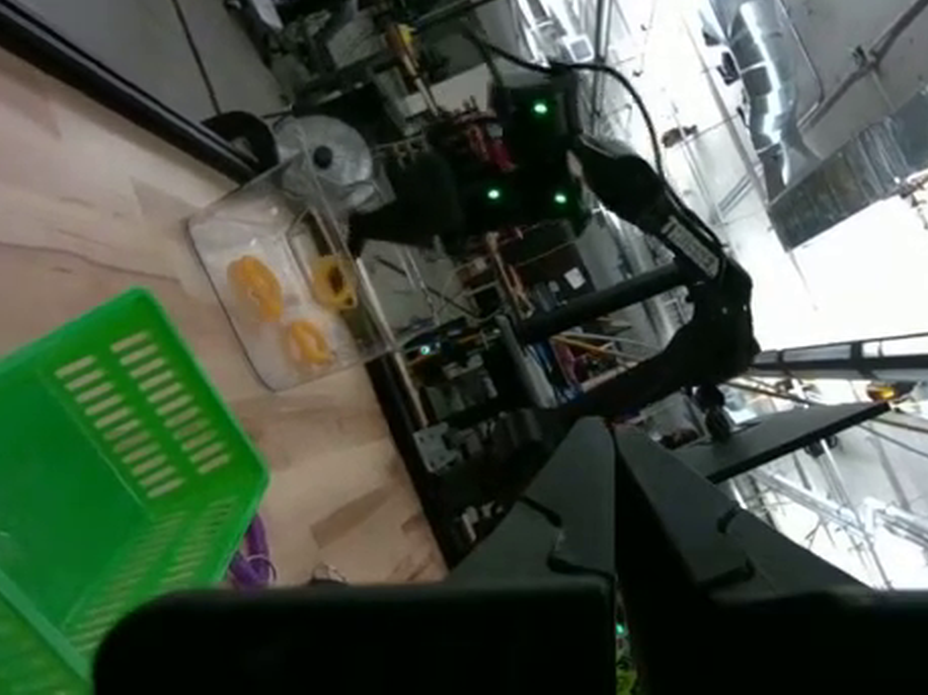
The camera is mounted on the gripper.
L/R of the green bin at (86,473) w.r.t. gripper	left
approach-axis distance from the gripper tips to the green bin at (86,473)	169 mm
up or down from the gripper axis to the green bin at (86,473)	down
